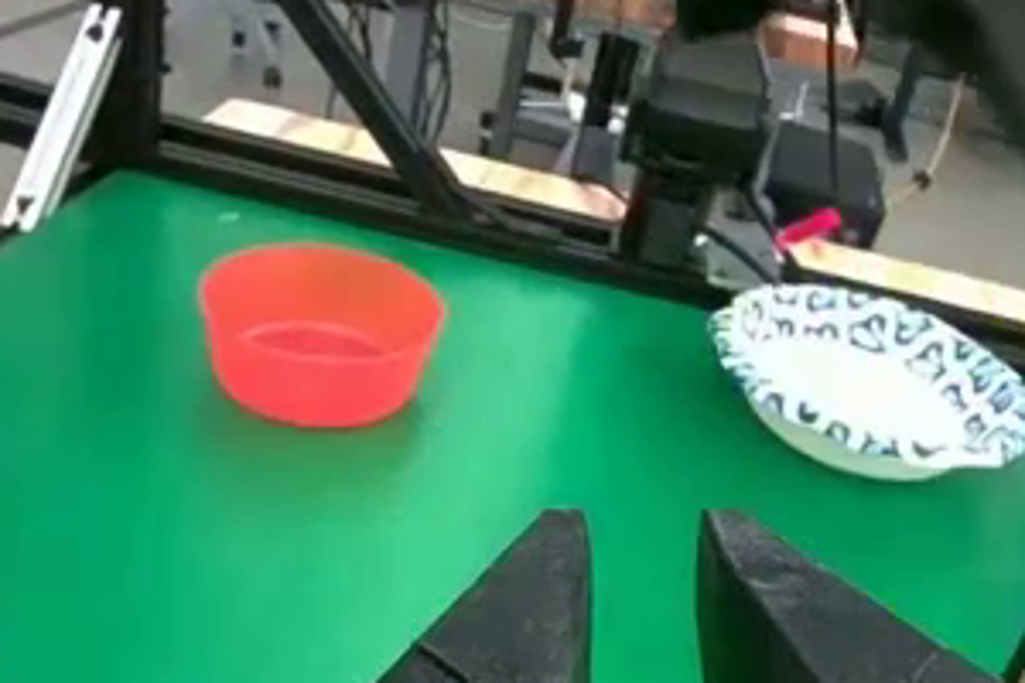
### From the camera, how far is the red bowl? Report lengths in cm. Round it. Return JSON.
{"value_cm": 56}

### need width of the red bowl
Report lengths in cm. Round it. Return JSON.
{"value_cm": 11}

